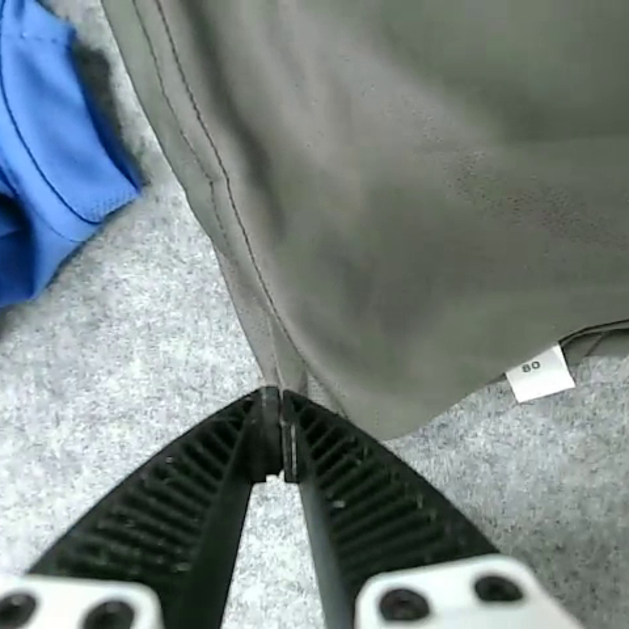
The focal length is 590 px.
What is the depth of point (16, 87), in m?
0.148
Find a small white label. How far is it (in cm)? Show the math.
Location: (533, 376)
Edge pixels: (510, 385), (566, 364)
Apparent span = sqrt((566 - 510)^2 + (385 - 364)^2) = 60 px
True span: about 1.7 cm
Depth = focal length * true span / apparent span = 590 * 1.7 / 60 = 16.7 cm
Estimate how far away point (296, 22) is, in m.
0.150
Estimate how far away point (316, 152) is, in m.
0.157
